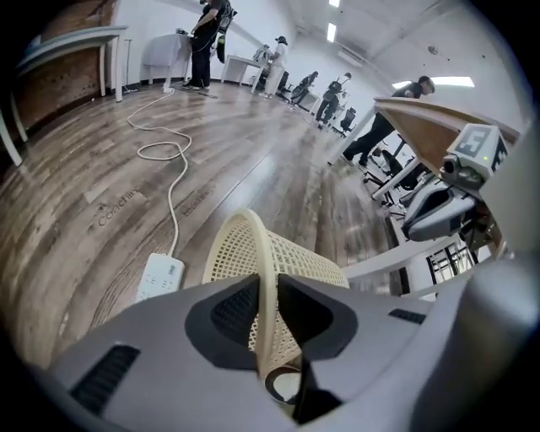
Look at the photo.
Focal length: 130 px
From the lens, the white power strip at 160,276 is about 22.2 cm away.
From the lens, the spot at pixel 286,148 is about 95.8 cm away.
The camera sees the spot at pixel 269,102 at a depth of 224.1 cm.
